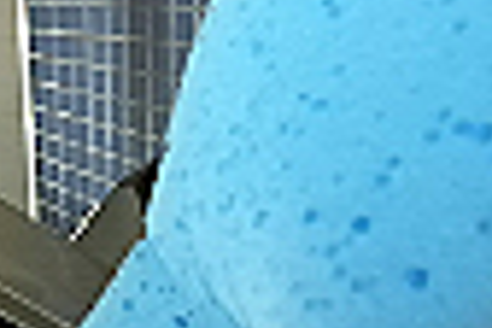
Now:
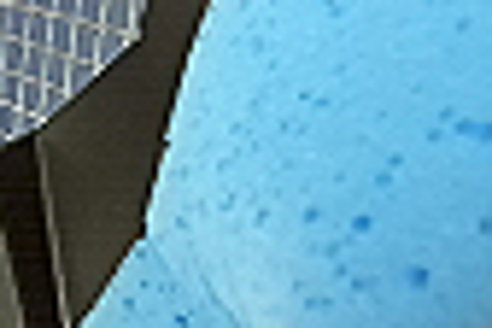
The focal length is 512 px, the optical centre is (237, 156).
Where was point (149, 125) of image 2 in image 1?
hidden
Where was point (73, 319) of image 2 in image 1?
hidden
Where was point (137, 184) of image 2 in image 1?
hidden
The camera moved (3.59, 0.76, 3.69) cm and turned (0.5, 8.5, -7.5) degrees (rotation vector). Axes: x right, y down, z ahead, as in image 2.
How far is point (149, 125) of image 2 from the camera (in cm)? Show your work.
Match in image 1: hidden, so can't triangulate
Depth ~ 34.5 cm
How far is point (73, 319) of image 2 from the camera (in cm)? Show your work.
Match in image 1: hidden, so can't triangulate
Depth ~ 37.2 cm
